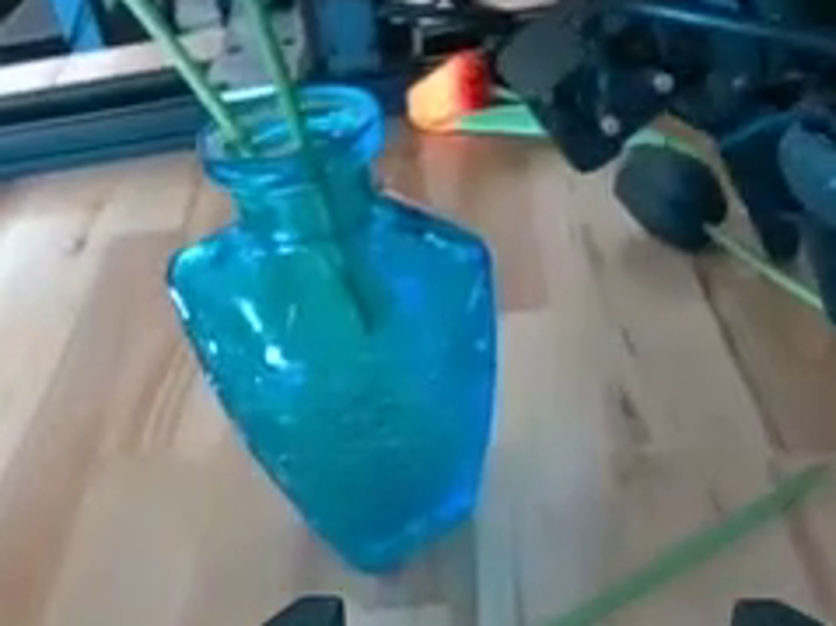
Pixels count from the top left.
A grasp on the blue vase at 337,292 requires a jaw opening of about 77 millimetres.
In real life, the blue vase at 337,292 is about 126 millimetres long.
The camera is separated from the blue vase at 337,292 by 281 millimetres.
